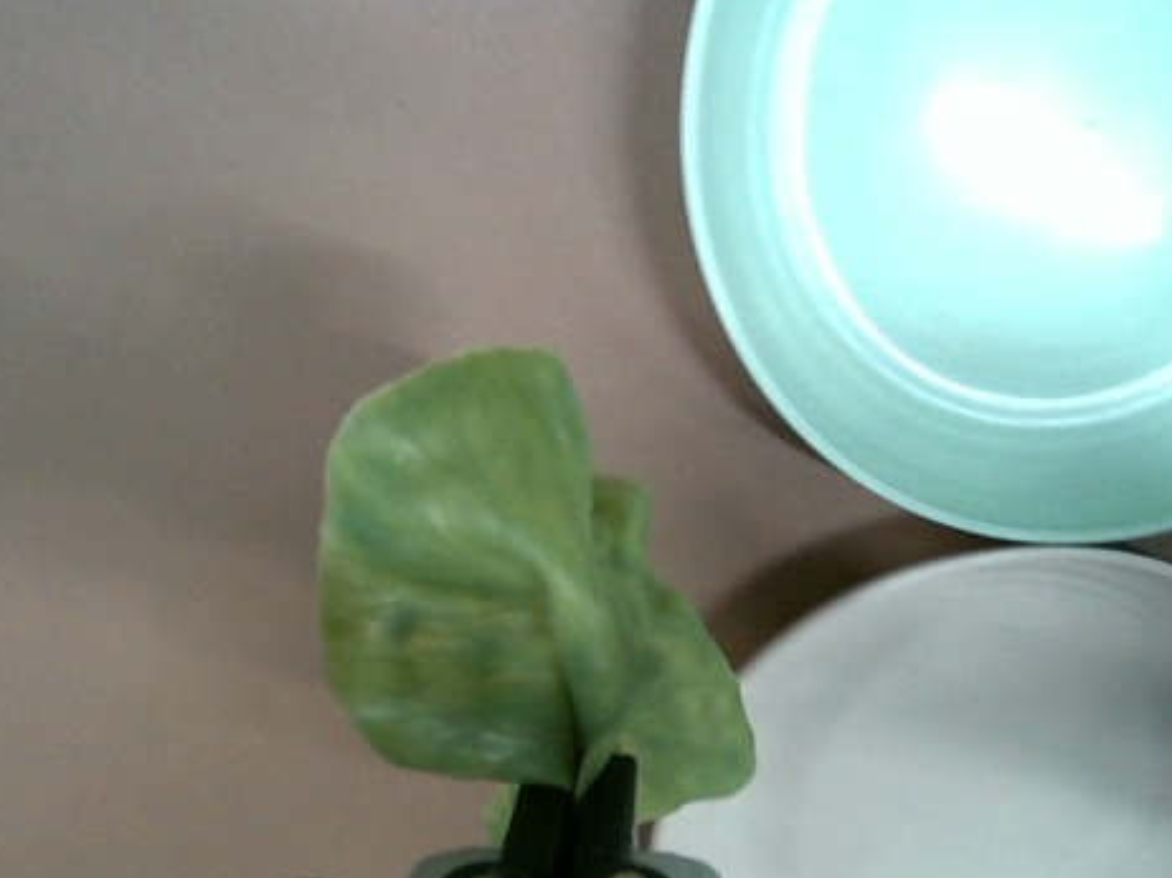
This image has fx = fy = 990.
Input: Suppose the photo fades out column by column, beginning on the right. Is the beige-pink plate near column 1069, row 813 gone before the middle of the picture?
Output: yes
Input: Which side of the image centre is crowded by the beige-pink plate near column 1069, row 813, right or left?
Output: right
